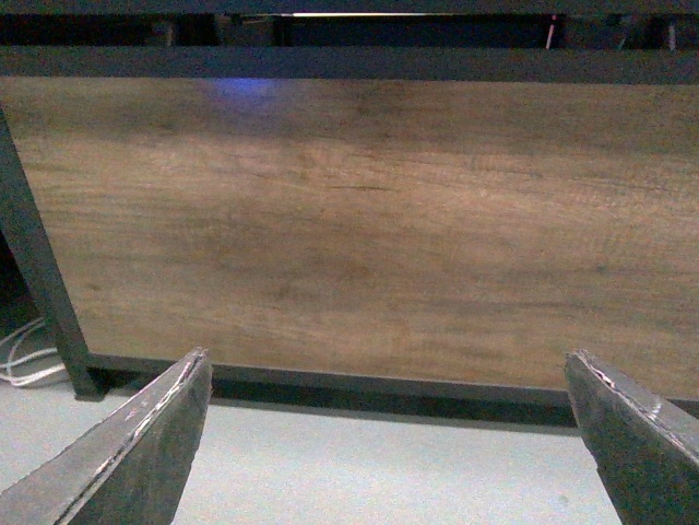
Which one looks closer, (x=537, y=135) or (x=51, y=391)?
(x=537, y=135)

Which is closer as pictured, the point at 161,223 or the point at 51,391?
the point at 161,223

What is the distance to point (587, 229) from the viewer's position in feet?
1.606

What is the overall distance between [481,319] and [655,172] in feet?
0.839

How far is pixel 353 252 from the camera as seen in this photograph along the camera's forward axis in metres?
0.534

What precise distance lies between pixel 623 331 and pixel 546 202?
218 millimetres

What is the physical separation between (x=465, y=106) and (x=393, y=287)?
0.754 feet

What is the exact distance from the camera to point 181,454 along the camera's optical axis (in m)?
0.086

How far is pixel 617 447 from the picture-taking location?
0.083 meters

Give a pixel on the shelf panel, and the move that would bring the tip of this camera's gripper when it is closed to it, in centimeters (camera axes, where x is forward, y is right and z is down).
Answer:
[350,219], offset (41.2, -0.8, -7.9)

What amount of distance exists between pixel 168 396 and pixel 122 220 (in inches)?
20.96

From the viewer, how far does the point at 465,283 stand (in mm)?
542

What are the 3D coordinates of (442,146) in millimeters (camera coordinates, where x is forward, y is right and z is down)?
(458, 98, -128)

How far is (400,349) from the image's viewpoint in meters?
0.615

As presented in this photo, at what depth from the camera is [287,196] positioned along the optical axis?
1.658 ft

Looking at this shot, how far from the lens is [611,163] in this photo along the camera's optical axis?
0.450 m

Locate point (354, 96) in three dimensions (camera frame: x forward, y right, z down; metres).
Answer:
(0.442, 0.005, -0.174)
